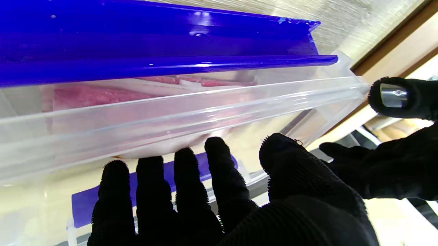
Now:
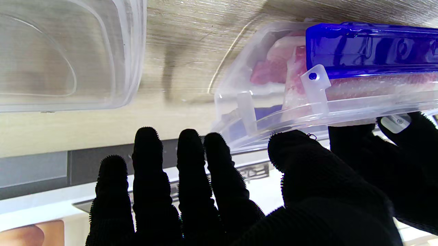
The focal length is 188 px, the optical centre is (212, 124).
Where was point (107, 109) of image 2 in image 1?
out of view
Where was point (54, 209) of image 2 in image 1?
out of view
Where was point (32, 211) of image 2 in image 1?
out of view
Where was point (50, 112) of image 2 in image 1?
out of view
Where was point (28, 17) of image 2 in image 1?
out of view
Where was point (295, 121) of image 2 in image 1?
moved
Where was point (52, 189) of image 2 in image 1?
out of view
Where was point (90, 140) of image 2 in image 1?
out of view
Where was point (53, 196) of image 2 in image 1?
out of view
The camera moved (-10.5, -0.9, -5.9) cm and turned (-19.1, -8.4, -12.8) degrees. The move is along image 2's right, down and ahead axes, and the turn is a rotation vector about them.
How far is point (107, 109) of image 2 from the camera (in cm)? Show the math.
In image 1: out of view, so can't triangulate
Estimated depth ≈ 20.7 cm
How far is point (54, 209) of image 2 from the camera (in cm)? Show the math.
In image 1: out of view, so can't triangulate
Estimated depth ≈ 33.2 cm
